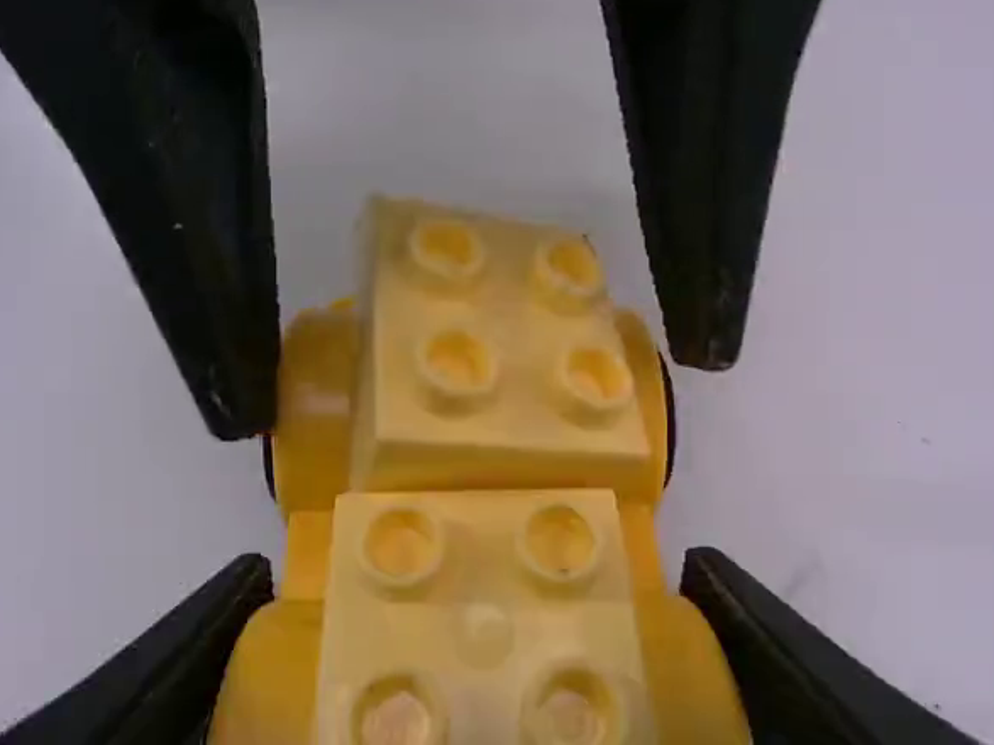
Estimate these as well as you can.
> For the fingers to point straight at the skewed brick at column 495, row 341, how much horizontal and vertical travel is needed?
To center the skewed brick at column 495, row 341 on the tool axis, the gripper moves 0.0 inches right and 1.5 inches up.
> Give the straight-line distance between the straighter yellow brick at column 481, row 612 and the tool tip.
The straighter yellow brick at column 481, row 612 lies roughly 1.2 inches from the fingertips.
